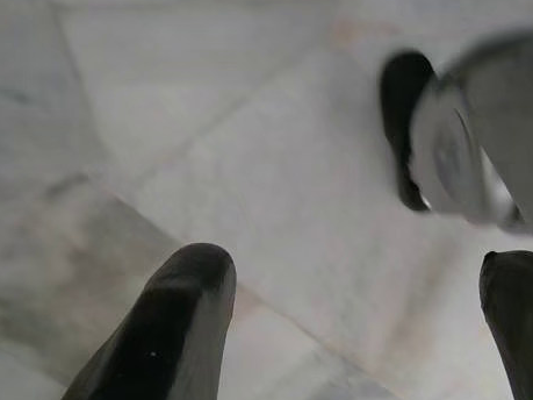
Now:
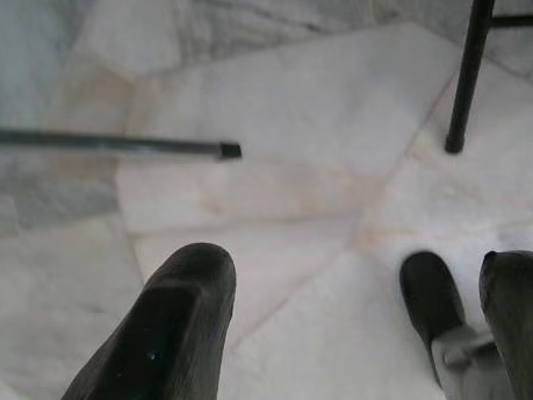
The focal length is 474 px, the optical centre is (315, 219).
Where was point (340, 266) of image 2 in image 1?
[309, 64]
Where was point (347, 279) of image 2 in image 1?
[316, 80]
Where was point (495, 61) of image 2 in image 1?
out of view
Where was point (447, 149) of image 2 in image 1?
out of view
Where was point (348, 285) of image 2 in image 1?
[317, 87]
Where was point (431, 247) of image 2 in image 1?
[418, 47]
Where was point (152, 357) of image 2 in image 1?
on the gripper
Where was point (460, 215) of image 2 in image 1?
[452, 13]
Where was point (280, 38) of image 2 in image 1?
out of view
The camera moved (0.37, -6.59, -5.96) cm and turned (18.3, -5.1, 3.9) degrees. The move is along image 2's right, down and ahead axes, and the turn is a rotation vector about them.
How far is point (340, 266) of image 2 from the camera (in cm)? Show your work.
Match in image 1: (309, 64)
Lens distortion: small
Without the rotation = (309, 64) rotated by (-18.3, 5.1, -3.9) degrees = (346, 220)
Shift in y = 220 - 266 = -46 px
Pixels from centre = 220 - 219 = 1 px
Depth = (focal length × move down - pixels from centre × move ahead) / shift = (474 × (-6.59) - 1 × (-5.96)) / (-46) = (-3123.66 - (-5.96)) / (-46) = -3117.7 / (-46) = 67.8 cm
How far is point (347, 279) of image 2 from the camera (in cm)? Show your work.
Match in image 1: (316, 80)
Lens distortion: small
Without the rotation = (316, 80) rotated by (-18.3, 5.1, -3.9) degrees = (354, 234)
Shift in y = 234 - 279 = -45 px
Pixels from centre = 234 - 219 = 15 px
Depth = (focal length × move down - pixels from centre × move ahead) / shift = (474 × (-6.59) - 15 × (-5.96)) / (-45) = (-3123.66 - (-89.4)) / (-45) = -3034.26 / (-45) = 67.4 cm
